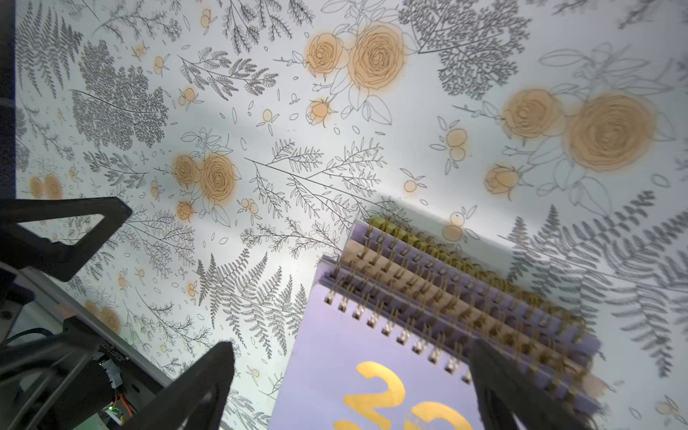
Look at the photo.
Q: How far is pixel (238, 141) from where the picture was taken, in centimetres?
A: about 21.7 cm
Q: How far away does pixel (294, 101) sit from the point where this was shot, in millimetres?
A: about 196 mm
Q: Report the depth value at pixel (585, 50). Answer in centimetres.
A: about 13.6 cm
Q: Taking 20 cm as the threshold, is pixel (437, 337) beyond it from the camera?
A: no
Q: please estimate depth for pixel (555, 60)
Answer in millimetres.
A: about 141 mm
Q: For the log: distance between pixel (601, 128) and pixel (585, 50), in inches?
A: about 1.7 in
